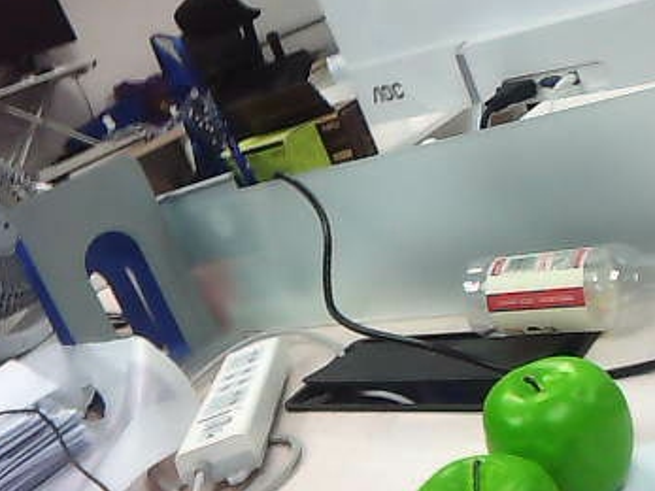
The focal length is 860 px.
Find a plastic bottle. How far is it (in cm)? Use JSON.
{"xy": [587, 287], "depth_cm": 62.3}
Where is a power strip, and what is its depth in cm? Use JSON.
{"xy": [223, 446], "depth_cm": 63.3}
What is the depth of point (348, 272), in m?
0.847
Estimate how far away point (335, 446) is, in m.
0.650
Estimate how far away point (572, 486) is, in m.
0.450
